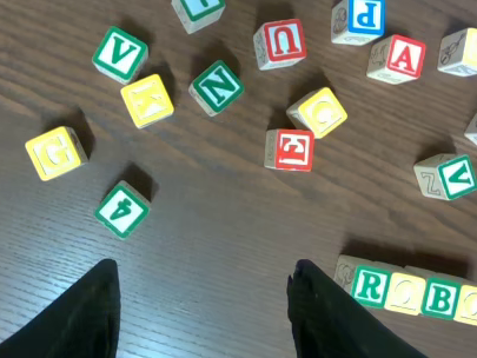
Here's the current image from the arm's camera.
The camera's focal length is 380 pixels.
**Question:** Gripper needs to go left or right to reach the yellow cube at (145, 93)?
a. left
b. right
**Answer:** a.

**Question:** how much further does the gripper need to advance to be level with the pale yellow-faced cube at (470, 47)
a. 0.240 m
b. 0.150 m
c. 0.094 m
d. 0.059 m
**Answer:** a.

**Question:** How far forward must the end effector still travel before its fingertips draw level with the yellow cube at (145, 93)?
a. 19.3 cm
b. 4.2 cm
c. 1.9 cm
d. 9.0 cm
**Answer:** a.

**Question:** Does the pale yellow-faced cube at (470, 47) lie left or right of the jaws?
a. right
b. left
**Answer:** a.

